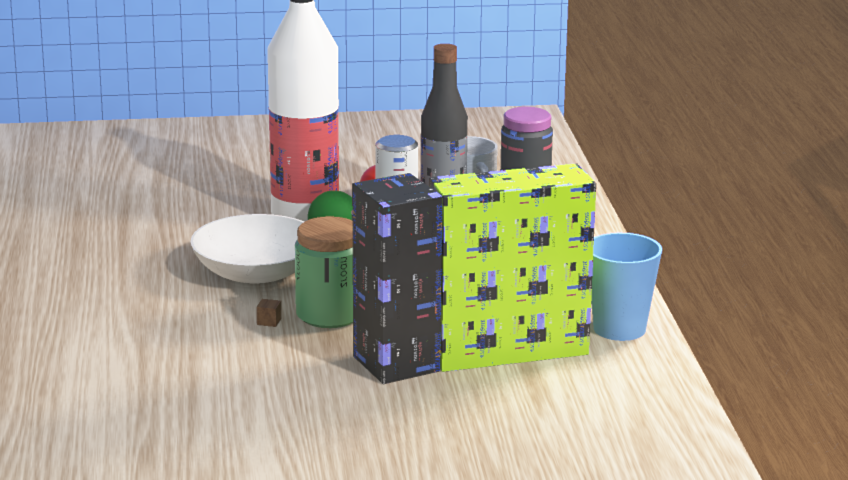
<question>quick q: the jar near (324,272) under 470 centimeters from the cam?
A. No B. Yes</question>
<answer>B</answer>
<question>How far back from the lens is the spot at pixel (631,421)?
A. 458 centimeters B. 978 centimeters C. 214 centimeters D. 2088 centimeters</question>
<answer>C</answer>
<question>How far away does the box near (515,265) sit from the point where this was shot?
A. 222 centimeters B. 115 centimeters</question>
<answer>A</answer>
<question>Check whether the distance from the camera to the bowl near (248,247) is below 110 centimeters.
A. Yes B. No</question>
<answer>B</answer>
<question>Estimate depth: the spot at pixel (666,286).
A. 393 centimeters B. 1240 centimeters C. 698 centimeters D. 2204 centimeters</question>
<answer>A</answer>
<question>I'd like the distance from the camera to the spot at pixel (400,190).
A. 592 centimeters B. 359 centimeters C. 218 centimeters</question>
<answer>C</answer>
<question>Given the spot at pixel (6,7) and the spot at pixel (515,333), return the one closer to the camera.
A. the spot at pixel (515,333) B. the spot at pixel (6,7)</question>
<answer>A</answer>
